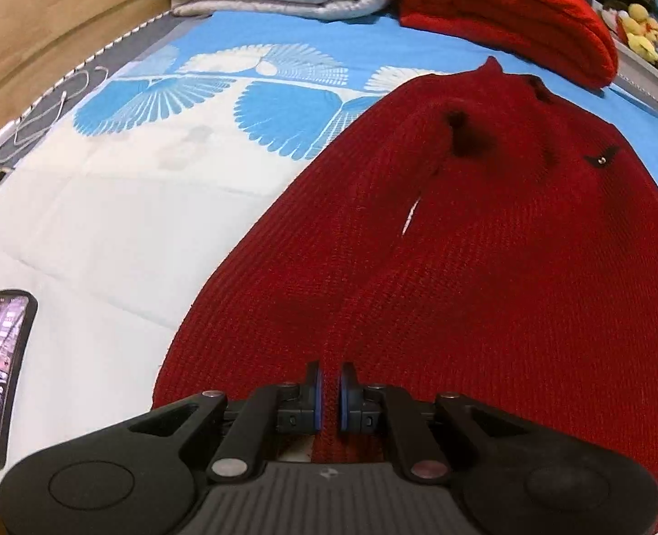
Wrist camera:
1. Is a small dark red knit sweater visible? Format: JSON
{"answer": true}
2. Need depth of the spot at x=188, y=243 from the camera. Use centimeters. Format: JSON
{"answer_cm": 26.0}
3. Give a pixel on a folded grey blanket, and its distance along the optical axis in centimeters. Format: JSON
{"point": [277, 1], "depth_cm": 60.8}
4. What is the depth value of the spot at x=153, y=441 in centimeters? Format: JSON
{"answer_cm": 6.1}
